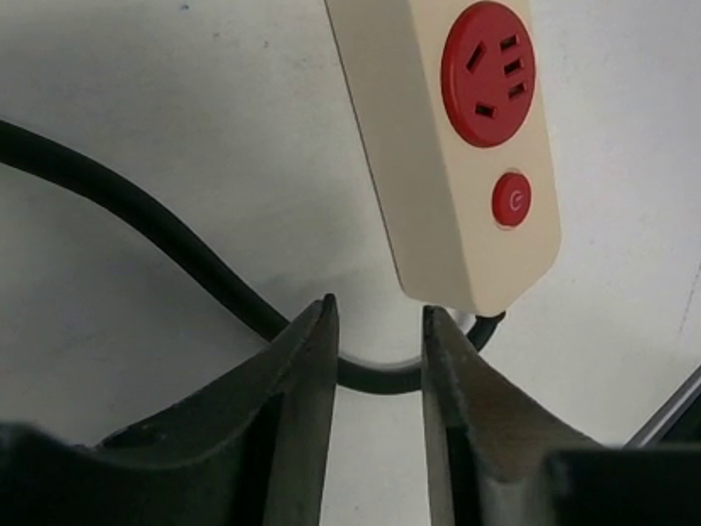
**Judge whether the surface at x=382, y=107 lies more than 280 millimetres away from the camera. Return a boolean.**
False

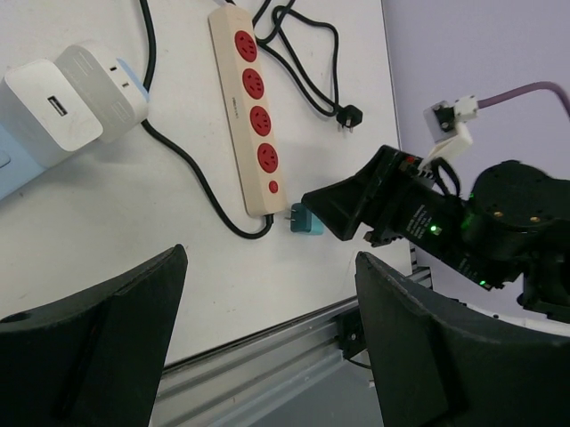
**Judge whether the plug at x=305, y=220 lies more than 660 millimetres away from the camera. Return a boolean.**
False

